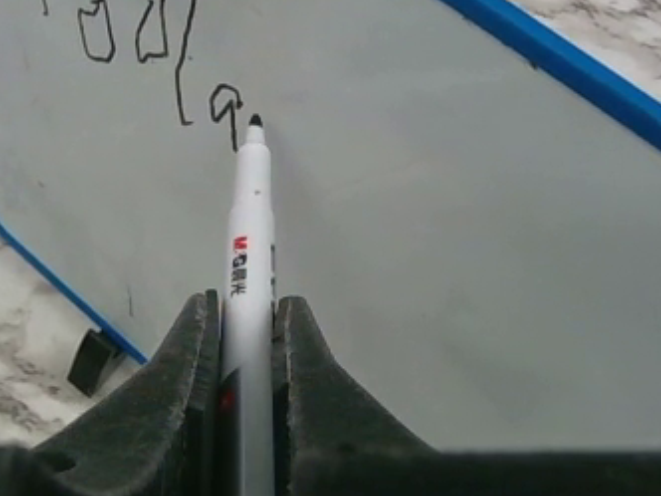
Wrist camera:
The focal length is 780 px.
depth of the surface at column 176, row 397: 96 millimeters
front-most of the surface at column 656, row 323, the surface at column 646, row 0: The surface at column 656, row 323
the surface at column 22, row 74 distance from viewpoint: 247 millimeters
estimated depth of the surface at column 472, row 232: 178 millimeters
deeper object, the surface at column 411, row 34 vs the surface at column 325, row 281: The surface at column 325, row 281
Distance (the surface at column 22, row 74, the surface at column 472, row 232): 158 millimeters
